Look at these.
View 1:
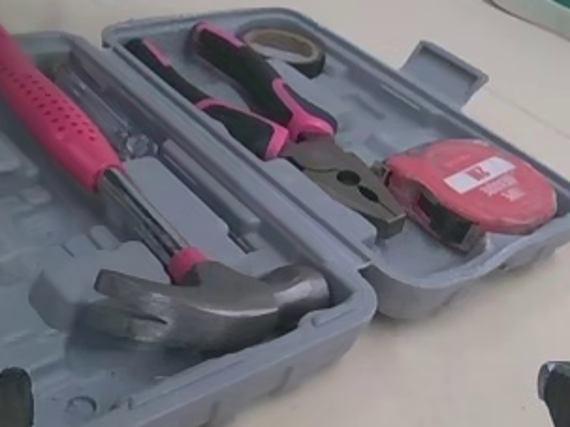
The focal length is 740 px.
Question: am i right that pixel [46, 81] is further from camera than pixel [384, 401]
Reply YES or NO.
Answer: YES.

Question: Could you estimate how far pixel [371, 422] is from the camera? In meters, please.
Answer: 0.208 meters.

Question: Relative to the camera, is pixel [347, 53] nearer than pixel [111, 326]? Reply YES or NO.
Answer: NO.

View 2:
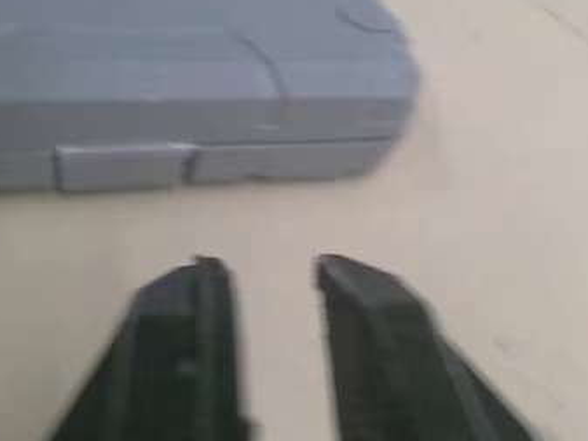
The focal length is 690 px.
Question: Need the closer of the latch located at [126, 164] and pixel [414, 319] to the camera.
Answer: Pixel [414, 319].

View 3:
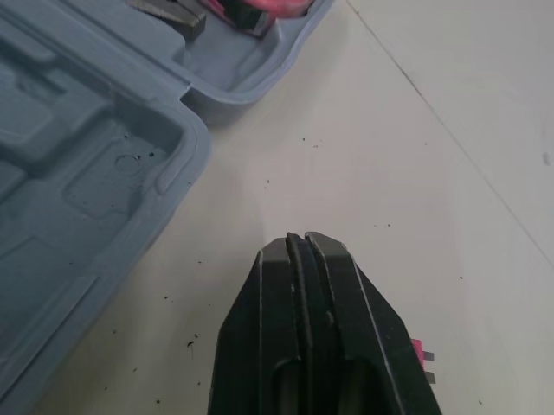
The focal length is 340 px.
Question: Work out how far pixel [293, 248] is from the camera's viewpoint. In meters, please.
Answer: 0.087 meters.

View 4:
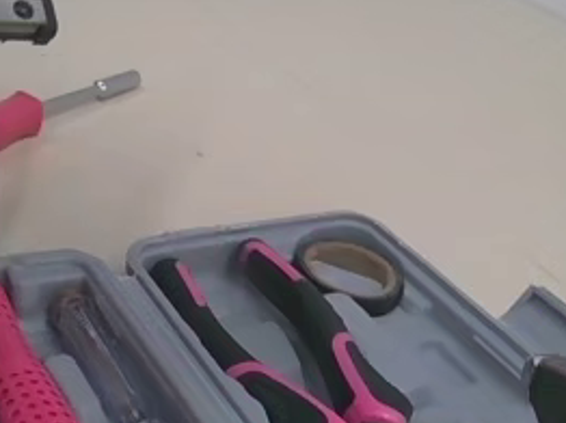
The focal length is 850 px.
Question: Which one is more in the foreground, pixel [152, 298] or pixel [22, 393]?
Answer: Pixel [22, 393].

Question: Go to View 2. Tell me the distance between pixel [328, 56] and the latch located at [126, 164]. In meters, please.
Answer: 0.065 meters.

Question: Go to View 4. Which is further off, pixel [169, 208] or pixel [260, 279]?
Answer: Pixel [169, 208].

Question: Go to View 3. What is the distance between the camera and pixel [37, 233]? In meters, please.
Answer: 0.086 meters.

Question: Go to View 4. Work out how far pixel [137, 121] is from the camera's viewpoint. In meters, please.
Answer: 0.430 meters.

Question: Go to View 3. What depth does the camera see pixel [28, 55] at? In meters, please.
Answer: 0.091 meters.

